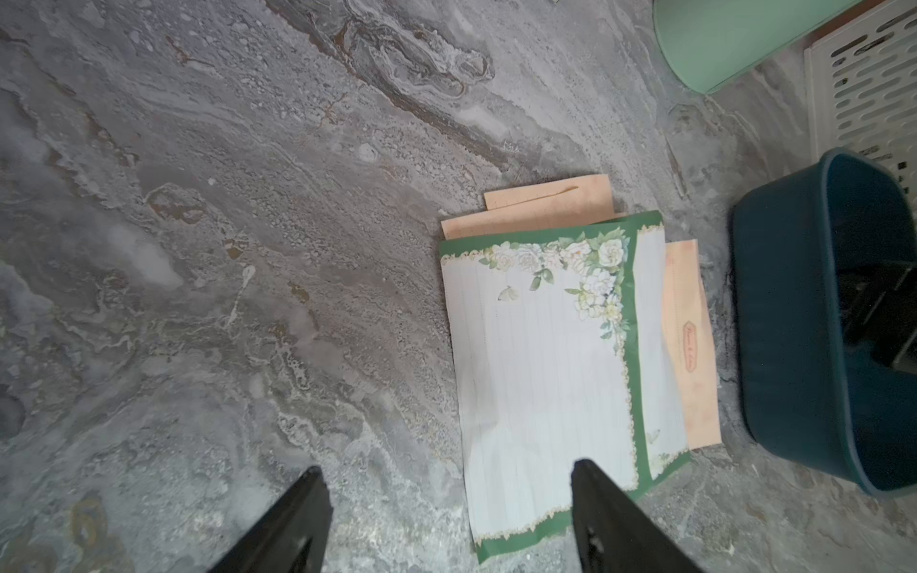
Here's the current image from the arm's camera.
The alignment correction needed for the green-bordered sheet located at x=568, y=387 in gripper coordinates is 7.1 centimetres to the right and 4.6 centimetres down.
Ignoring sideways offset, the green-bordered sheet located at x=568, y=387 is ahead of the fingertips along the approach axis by 8.5 centimetres.
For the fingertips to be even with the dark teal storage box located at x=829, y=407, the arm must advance 10.0 centimetres.
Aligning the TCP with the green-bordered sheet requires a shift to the right.
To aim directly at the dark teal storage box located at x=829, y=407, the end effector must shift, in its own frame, down.
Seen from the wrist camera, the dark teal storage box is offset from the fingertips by 26.0 centimetres to the right.
